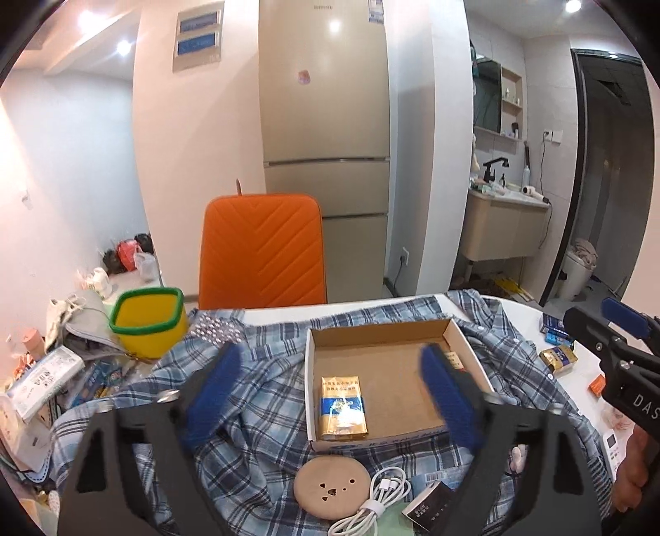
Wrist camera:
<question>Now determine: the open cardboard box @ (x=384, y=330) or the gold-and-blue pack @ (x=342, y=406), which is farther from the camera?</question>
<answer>The open cardboard box lies farther out.</answer>
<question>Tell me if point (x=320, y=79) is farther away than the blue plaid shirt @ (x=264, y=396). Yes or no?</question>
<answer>Yes</answer>
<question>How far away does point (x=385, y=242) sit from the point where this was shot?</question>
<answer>I'd estimate 116.0 centimetres.</answer>
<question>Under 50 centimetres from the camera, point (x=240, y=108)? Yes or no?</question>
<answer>No</answer>
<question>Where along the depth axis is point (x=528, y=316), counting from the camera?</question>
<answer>It's about 44.1 centimetres away.</answer>
